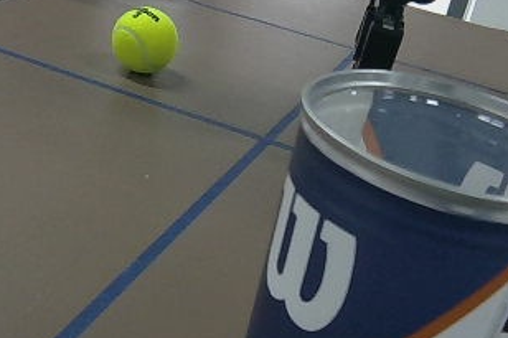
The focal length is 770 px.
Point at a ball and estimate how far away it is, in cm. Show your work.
Pixel: (145, 37)
Edge pixels: (145, 7), (145, 73)
Apparent size = 73 − 7 = 66 px
Physical size ≈ 6.6 cm
Depth = focal length × physical size ÷ apparent size = 770 × 6.6 ÷ 66 = 77.0 cm
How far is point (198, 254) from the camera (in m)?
0.515
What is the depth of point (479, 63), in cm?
111.2
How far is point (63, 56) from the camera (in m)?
0.801
